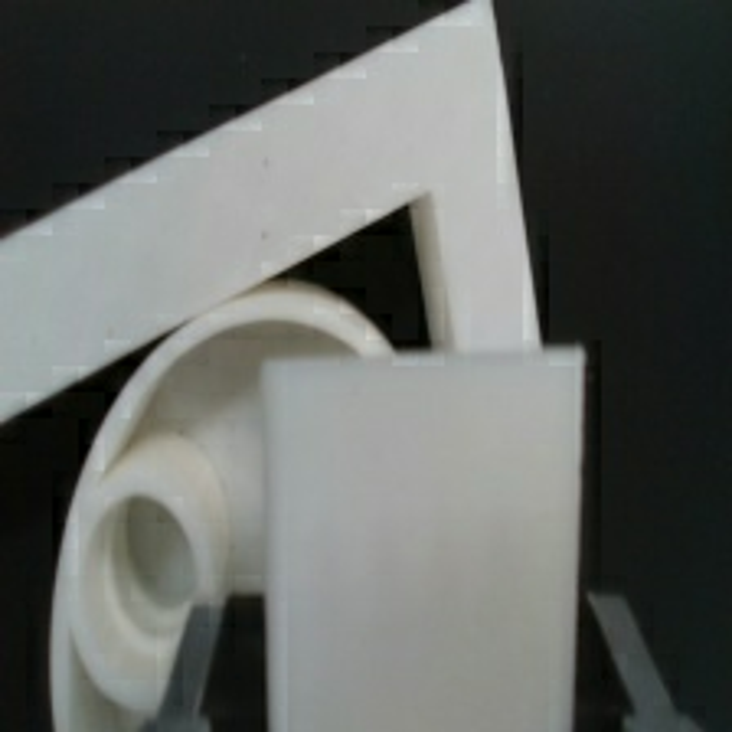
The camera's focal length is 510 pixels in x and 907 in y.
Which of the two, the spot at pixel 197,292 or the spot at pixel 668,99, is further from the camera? spot at pixel 668,99
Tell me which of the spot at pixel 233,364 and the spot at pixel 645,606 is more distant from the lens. spot at pixel 645,606
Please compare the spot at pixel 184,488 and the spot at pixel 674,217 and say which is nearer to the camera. spot at pixel 184,488
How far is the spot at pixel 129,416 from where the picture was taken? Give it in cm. 12.0
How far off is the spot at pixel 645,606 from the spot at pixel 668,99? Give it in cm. 9.1
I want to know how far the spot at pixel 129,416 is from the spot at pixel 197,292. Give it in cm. 2.4
